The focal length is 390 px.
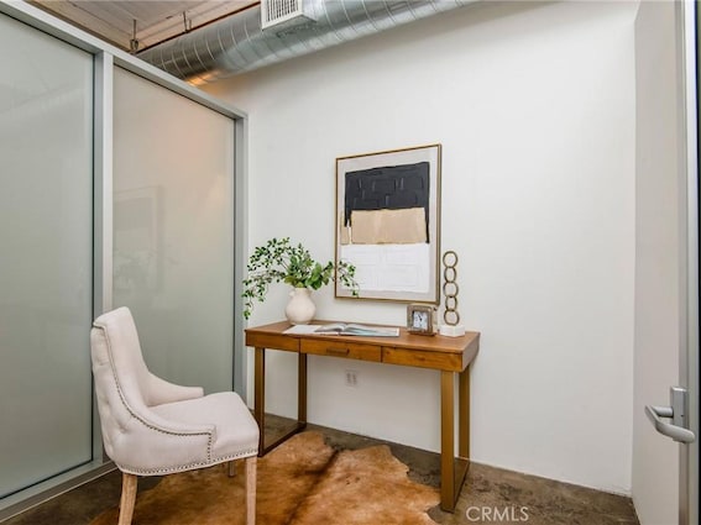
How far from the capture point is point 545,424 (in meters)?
2.10

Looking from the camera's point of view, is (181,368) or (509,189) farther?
(181,368)

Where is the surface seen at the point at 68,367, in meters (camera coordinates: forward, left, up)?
(2.04, 1.48, -0.55)

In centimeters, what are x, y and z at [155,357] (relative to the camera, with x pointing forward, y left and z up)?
(247, 124, -61)

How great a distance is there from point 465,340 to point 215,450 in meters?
1.30

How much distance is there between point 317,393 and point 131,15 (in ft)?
10.0

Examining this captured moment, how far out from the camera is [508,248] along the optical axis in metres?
2.20

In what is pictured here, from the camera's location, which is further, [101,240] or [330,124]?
[330,124]

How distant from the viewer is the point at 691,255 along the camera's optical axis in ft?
2.47

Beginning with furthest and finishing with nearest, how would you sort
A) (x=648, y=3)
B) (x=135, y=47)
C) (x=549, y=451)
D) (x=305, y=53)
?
(x=135, y=47), (x=305, y=53), (x=549, y=451), (x=648, y=3)

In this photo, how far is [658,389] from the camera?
57.5 inches

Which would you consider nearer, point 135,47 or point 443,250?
point 443,250

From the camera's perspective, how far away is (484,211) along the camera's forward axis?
7.45 feet

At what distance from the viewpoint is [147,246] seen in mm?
2422

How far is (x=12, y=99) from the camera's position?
6.00 ft

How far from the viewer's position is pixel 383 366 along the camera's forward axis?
2.58m

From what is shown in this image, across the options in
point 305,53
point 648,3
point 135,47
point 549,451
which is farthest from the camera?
point 135,47

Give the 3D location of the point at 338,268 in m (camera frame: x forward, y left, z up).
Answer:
(2.70, 0.08, -0.04)

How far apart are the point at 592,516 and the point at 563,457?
0.31m

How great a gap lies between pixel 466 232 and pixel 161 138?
6.65ft

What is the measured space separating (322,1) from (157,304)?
2070 mm

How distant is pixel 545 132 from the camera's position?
6.94ft

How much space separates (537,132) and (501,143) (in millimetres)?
192
